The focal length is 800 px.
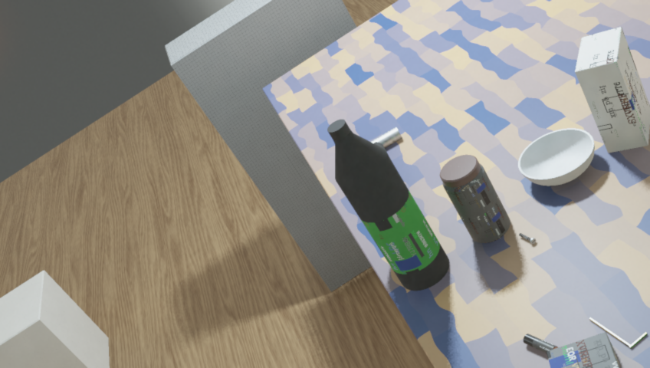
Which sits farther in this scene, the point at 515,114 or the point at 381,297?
the point at 381,297

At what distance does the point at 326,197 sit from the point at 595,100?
4.668ft

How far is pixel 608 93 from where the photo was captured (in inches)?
48.97

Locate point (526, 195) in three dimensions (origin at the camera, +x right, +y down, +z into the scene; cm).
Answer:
(33.6, 2.0, 134.1)

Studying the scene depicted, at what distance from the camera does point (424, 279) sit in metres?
1.277

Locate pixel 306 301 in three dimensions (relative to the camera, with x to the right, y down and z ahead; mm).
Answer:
(-63, 410, 2801)

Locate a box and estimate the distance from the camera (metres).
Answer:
(614, 90), 1.238 metres

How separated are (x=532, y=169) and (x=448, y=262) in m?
0.222

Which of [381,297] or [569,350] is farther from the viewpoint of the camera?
[381,297]

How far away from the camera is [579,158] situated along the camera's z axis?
1.339 meters

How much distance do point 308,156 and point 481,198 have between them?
25.93 inches

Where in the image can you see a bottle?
[387, 209]

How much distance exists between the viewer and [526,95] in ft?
5.164

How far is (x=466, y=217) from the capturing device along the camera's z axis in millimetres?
1270

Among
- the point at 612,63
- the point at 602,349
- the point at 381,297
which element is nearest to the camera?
the point at 602,349

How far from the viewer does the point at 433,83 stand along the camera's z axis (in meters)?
1.803

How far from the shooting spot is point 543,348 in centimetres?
106.4

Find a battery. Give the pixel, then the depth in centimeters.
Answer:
(538, 343), 107.2 centimeters

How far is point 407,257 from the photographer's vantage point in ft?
4.110

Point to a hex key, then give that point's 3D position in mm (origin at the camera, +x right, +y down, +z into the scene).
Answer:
(618,337), at (375, 197, 1028)

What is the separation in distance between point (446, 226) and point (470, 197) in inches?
6.10
